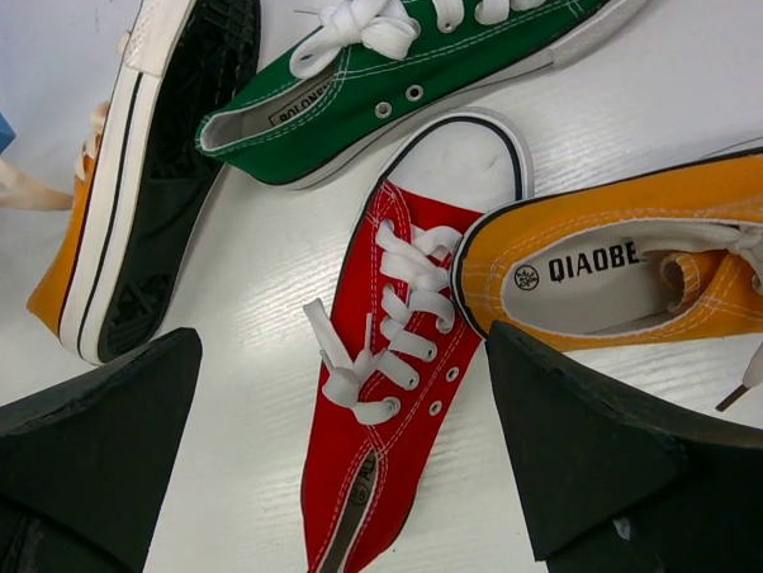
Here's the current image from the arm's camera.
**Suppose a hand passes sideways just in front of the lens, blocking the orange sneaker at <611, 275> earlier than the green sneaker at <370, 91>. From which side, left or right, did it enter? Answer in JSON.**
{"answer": "right"}

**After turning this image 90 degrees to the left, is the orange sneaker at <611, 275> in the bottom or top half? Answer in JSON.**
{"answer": "top"}

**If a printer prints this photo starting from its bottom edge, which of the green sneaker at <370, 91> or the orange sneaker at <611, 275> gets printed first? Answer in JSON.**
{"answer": "the orange sneaker"}

